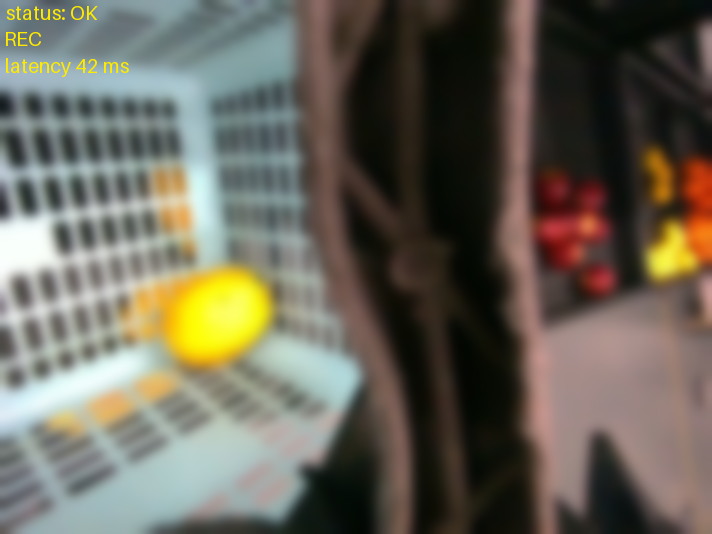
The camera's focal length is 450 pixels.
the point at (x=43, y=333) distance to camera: 27.4 centimetres.
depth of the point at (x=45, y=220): 25.9 centimetres.
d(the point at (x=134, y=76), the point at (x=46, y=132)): 6.3 centimetres.
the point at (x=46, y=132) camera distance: 25.9 centimetres.
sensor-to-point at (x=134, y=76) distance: 28.1 centimetres.
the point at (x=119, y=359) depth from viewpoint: 30.1 centimetres.
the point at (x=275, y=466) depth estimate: 23.4 centimetres.
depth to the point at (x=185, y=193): 31.6 centimetres.
